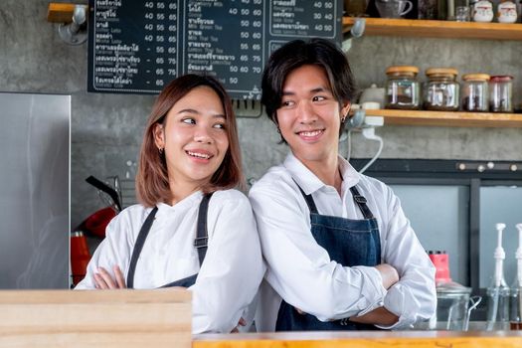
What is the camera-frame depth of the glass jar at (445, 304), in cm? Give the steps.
Edge pixels: (414, 324), (464, 324)
Actual size across the view ≈ 20.4 cm
Size in pixels = 464 − 414 = 50 px
Focal length ≈ 980 px
Depth = focal length × actual size ÷ size in pixels = 980 × 20.4 ÷ 50 = 399.8 cm
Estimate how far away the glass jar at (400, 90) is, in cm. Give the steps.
Edge pixels: (402, 65), (402, 109)
Actual size across the view ≈ 19.0 cm
Size in pixels = 109 − 65 = 44 px
Depth = focal length × actual size ÷ size in pixels = 980 × 19.0 ÷ 44 = 423.2 cm
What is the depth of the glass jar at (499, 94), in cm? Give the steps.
Edge pixels: (501, 75), (501, 112)
Actual size across the view ≈ 16.7 cm
Size in pixels = 112 − 75 = 37 px
Depth = focal length × actual size ÷ size in pixels = 980 × 16.7 ÷ 37 = 442.3 cm
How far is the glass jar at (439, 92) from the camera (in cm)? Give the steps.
Edge pixels: (441, 67), (441, 110)
Actual size across the view ≈ 18.7 cm
Size in pixels = 110 − 67 = 43 px
Depth = focal length × actual size ÷ size in pixels = 980 × 18.7 ÷ 43 = 426.2 cm
